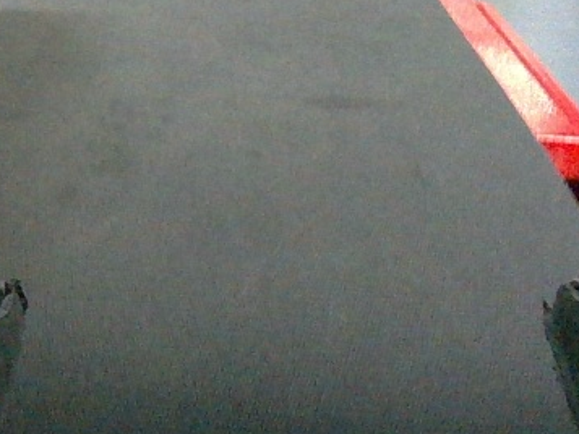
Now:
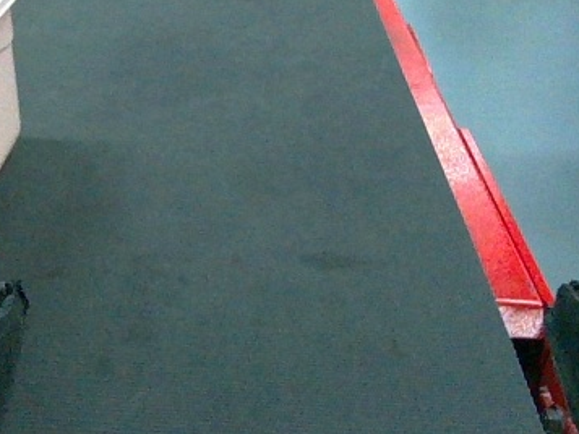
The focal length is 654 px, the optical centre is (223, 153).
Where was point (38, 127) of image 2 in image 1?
[8, 1]
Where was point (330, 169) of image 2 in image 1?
[335, 33]
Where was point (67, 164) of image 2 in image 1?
[40, 30]
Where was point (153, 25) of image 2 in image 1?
out of view
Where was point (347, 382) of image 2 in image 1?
[363, 206]
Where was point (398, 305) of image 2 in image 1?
[419, 139]
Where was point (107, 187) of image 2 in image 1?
[84, 47]
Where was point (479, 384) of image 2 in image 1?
[521, 207]
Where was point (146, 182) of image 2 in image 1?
[128, 42]
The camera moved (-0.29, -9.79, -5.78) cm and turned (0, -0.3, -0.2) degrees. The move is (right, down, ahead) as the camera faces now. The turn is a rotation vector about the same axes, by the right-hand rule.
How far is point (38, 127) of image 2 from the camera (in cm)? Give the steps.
In image 1: (8, 1)
Lens distortion: small
Without the rotation = (8, 1) rotated by (0, 0.3, 0.2) degrees = (12, 1)
Disparity in y = 1 - 127 = -126 px
Pixels from centre = 1 - 153 = -152 px
Depth = (focal length * move down - pixels from centre * move ahead) / disparity = (654 * (-9.79) - (-152) * (-5.78)) / (-126) = (-6402.66 - 878.56) / (-126) = -7281.22 / (-126) = 57.8 cm
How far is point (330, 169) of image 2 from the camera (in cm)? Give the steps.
In image 1: (335, 33)
Lens distortion: small
Without the rotation = (335, 33) rotated by (0, 0.3, 0.2) degrees = (339, 33)
Disparity in y = 33 - 169 = -136 px
Pixels from centre = 33 - 153 = -120 px
Depth = (focal length * move down - pixels from centre * move ahead) / disparity = (654 * (-9.79) - (-120) * (-5.78)) / (-136) = (-6402.66 - 693.6) / (-136) = -7096.26 / (-136) = 52.2 cm
